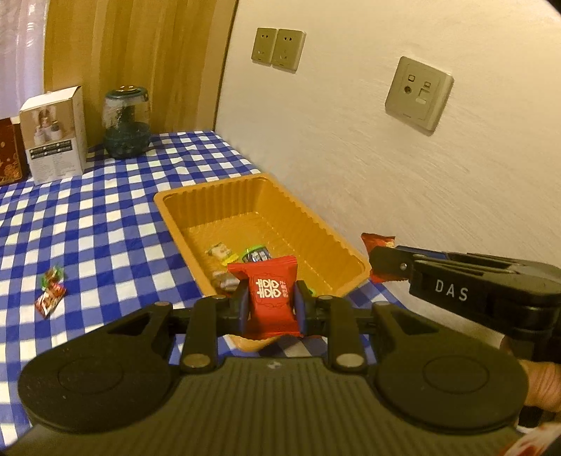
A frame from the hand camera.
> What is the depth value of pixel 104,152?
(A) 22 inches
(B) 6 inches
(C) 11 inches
A
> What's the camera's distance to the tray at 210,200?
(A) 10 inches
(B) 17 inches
B
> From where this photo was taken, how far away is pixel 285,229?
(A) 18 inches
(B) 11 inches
A
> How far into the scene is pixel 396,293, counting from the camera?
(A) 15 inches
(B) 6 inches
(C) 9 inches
A
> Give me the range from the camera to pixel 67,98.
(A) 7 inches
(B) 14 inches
B
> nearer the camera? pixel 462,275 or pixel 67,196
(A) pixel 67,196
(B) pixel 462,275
B
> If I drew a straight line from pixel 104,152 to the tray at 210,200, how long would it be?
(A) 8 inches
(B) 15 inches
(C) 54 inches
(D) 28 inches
B
